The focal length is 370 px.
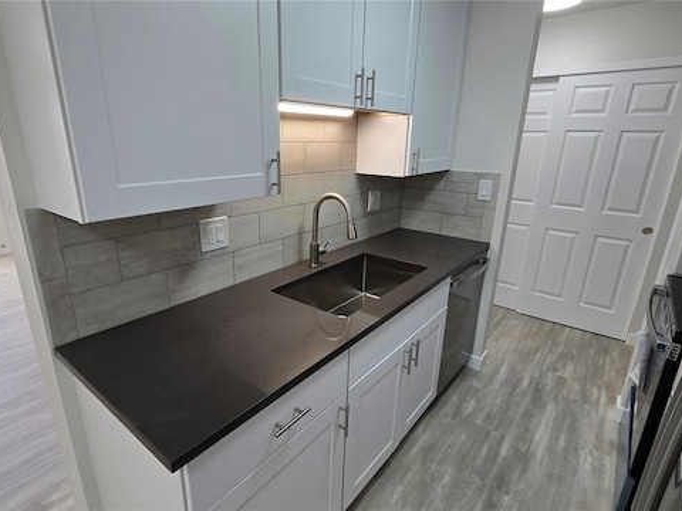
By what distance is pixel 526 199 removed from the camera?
3256 millimetres

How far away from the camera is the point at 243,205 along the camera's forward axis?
1.51 m

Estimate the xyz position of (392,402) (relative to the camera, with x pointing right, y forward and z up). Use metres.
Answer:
(0.23, 1.65, -0.65)

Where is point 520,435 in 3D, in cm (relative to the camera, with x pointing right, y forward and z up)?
(97, 207, -98)

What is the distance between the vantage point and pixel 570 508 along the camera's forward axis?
1.67 meters

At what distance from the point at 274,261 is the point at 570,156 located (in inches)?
102

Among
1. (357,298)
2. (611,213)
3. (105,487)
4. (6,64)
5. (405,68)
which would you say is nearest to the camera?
(6,64)

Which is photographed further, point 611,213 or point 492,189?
point 611,213

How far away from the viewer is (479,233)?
2347 millimetres

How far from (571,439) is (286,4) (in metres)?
2.43

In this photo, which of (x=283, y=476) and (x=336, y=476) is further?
(x=336, y=476)

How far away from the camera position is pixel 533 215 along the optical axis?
3.24 meters

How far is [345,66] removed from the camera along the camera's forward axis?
1349mm

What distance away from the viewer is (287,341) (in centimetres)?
115

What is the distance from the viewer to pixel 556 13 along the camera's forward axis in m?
2.78

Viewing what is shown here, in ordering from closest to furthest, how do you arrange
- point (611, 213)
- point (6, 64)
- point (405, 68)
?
point (6, 64)
point (405, 68)
point (611, 213)

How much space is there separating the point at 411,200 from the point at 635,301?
196 centimetres

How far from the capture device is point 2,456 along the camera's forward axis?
1811 millimetres

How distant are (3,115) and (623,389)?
3.12 meters

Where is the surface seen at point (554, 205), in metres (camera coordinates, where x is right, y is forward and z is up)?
(1.75, 3.13, 0.41)

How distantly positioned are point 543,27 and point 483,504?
322cm

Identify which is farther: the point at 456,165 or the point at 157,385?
the point at 456,165

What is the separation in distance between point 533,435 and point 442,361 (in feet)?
2.00
